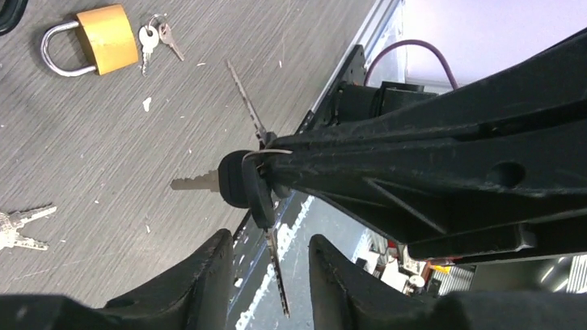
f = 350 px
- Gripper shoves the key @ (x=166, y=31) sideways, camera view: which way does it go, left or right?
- left
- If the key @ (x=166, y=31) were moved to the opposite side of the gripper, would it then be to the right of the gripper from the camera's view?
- yes
